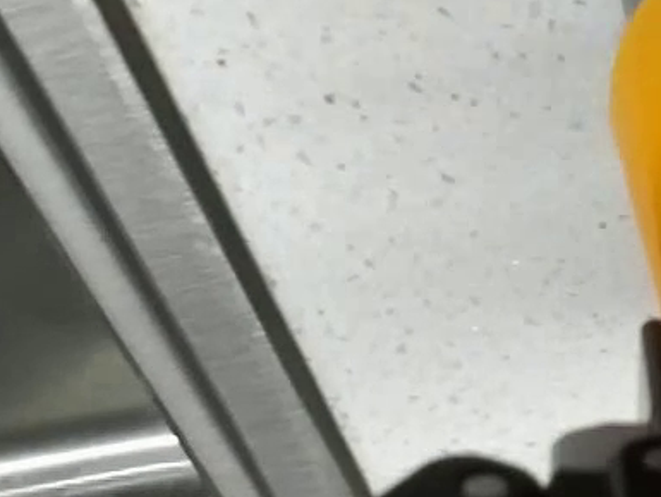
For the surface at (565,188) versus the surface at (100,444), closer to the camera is the surface at (565,188).
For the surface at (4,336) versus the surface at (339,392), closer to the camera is the surface at (339,392).
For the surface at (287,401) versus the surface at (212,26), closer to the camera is the surface at (212,26).
